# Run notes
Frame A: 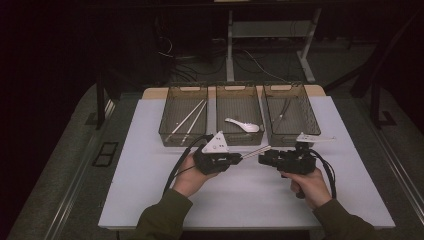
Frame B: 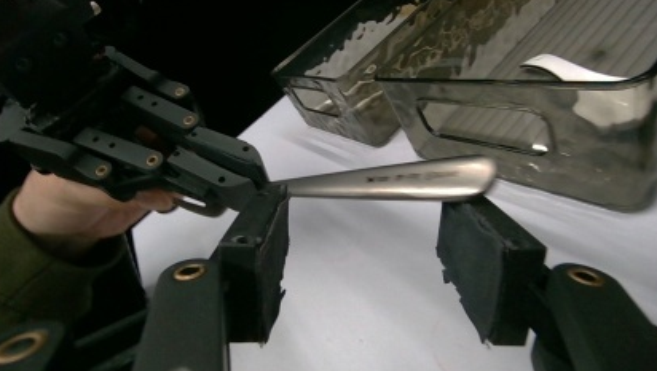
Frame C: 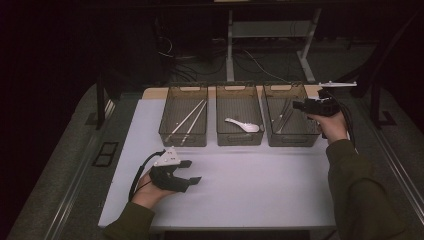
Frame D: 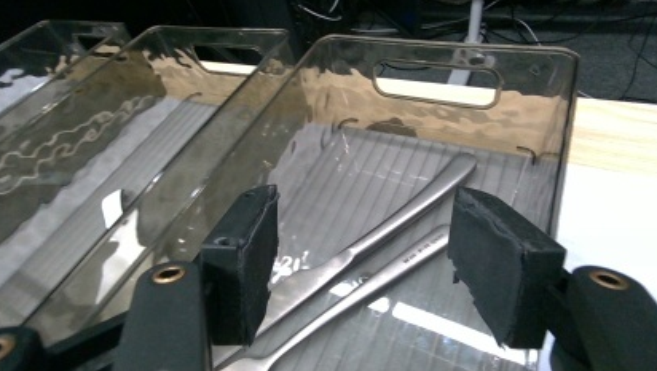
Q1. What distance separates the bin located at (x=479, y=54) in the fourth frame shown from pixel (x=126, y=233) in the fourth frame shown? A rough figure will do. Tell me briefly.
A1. roughly 217 mm

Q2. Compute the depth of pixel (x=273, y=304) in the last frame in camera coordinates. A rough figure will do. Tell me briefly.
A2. I'd estimate 202 mm.

